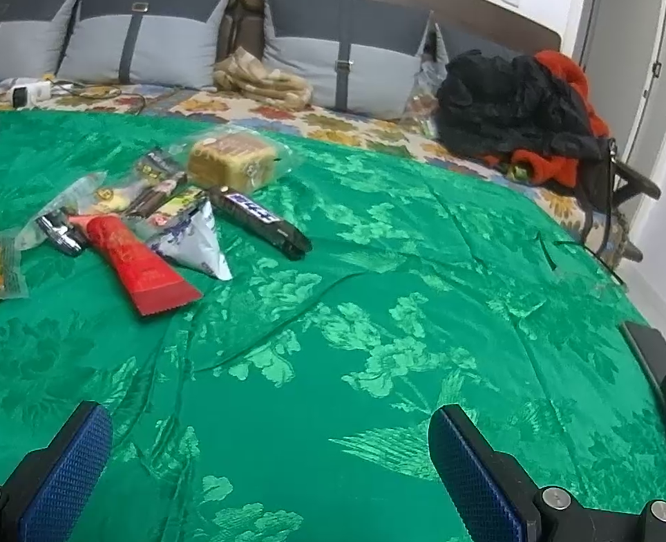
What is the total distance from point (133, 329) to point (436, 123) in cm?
124.5

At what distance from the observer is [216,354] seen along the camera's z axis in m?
0.231

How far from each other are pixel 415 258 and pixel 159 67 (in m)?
1.175

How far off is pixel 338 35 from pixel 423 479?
4.472 feet

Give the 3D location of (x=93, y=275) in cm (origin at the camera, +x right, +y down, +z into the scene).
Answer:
(-16.3, 0.2, 26.0)

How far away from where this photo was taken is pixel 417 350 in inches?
11.00

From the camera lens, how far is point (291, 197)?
1.454ft

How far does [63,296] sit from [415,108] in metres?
1.289

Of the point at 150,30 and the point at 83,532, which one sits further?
the point at 150,30

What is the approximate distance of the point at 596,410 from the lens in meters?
0.269

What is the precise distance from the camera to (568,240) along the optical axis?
0.573 metres

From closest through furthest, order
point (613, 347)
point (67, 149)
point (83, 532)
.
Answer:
point (83, 532)
point (613, 347)
point (67, 149)

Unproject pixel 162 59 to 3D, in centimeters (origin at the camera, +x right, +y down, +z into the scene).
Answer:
(-51.7, -68.3, 116.0)

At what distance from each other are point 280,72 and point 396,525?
124.9 cm

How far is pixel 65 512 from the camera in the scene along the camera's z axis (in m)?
0.067

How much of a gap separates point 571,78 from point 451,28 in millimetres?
472

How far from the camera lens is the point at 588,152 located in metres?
1.081

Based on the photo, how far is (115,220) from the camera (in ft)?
0.909

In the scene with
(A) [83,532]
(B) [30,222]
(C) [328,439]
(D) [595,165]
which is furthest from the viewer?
(D) [595,165]

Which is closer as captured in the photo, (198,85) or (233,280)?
(233,280)

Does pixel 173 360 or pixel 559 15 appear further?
pixel 559 15

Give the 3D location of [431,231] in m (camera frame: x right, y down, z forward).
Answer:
(0.108, -0.043, 0.457)

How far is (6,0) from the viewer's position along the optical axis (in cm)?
101.3
